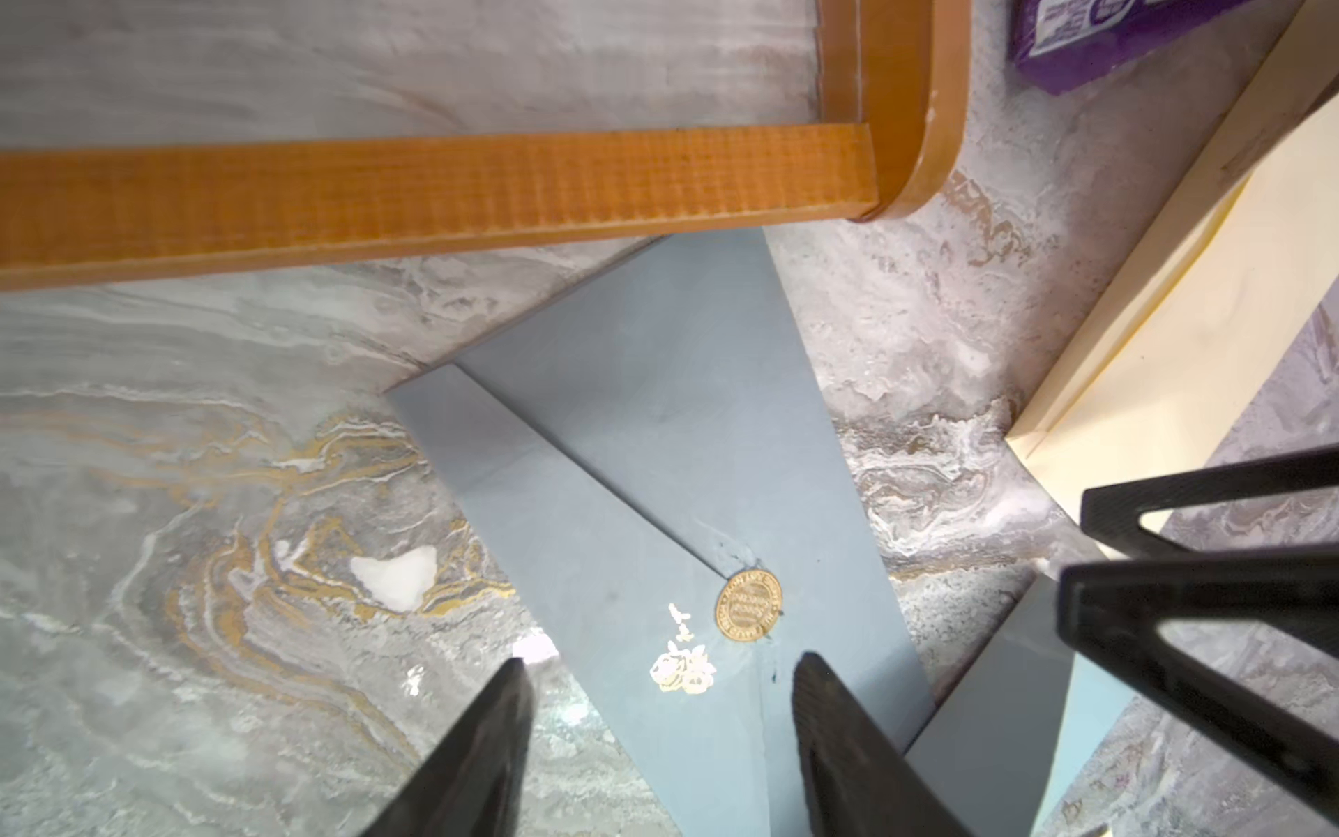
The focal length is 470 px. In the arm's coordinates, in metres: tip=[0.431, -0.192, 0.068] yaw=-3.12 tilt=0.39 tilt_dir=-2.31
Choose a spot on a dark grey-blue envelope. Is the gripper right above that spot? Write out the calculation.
Dark grey-blue envelope: at (653, 469)
Going straight down, the gripper lands at: (617, 552)
Error right in the image ≈ 0.012 m
Error up in the image ≈ 0.024 m
Image right, in the arm's axes = (cos(yaw), sin(yaw)) = (cos(-3.12), sin(-3.12)) = (-1.000, -0.022)
Image up, in the arm's axes = (-sin(yaw), cos(yaw)) = (0.022, -1.000)
Move = error right · image right + error up · image up = 0.012 · (-1.000, -0.022) + 0.024 · (0.022, -1.000) = (-0.011, -0.024) m
Target = tip + move = (0.431, -0.192) + (-0.011, -0.024) = (0.420, -0.216) m
Length of the move = √((-0.011)² + (-0.024)²) = 0.026 m
Lined up (within 0.02 m)? 0.026 ≥ 0.02, so no
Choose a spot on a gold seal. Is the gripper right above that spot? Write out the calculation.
Gold seal: at (752, 605)
Going straight down, the gripper lands at: (617, 552)
Error right in the image ≈ 0.047 m
Error up in the image ≈ -0.025 m
Image right, in the arm's axes = (cos(yaw), sin(yaw)) = (cos(-3.12), sin(-3.12)) = (-1.000, -0.022)
Image up, in the arm's axes = (-sin(yaw), cos(yaw)) = (0.022, -1.000)
Move = error right · image right + error up · image up = 0.047 · (-1.000, -0.022) + (-0.025) · (0.022, -1.000) = (-0.048, 0.024) m
Target = tip + move = (0.431, -0.192) + (-0.048, 0.024) = (0.383, -0.168) m
Length of the move = √((-0.048)² + 0.024²) = 0.054 m
Lined up (within 0.02 m)? 0.054 ≥ 0.02, so no
